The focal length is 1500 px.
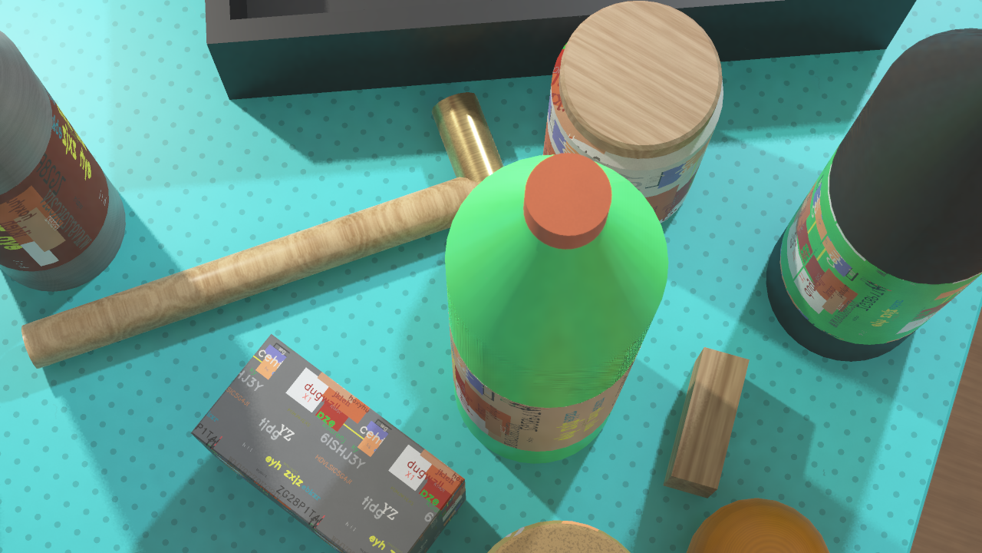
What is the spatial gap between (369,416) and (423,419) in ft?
0.261

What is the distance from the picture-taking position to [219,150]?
0.849m

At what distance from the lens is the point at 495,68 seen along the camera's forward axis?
0.848 metres

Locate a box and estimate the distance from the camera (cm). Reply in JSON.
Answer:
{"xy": [329, 457], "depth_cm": 72.7}

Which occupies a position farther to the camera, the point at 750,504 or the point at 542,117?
the point at 542,117

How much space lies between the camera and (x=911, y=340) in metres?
0.822

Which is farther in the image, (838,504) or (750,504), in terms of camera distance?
(838,504)

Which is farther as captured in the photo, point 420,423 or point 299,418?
point 420,423

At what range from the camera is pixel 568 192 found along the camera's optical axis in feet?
1.690

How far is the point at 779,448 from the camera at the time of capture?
2.642ft

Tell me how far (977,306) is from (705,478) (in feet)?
0.628

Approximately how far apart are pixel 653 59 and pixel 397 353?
0.708 feet

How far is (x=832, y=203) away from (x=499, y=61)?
236 millimetres

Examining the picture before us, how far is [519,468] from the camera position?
2.627 feet

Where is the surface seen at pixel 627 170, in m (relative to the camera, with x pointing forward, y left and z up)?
(0.734, -0.067, 0.052)

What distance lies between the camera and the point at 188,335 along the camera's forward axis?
819 millimetres

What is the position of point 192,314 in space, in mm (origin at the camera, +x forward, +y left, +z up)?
(809, 161, -20)

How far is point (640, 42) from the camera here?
72.9 centimetres

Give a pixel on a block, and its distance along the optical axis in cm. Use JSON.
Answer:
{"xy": [706, 422], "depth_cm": 77.3}
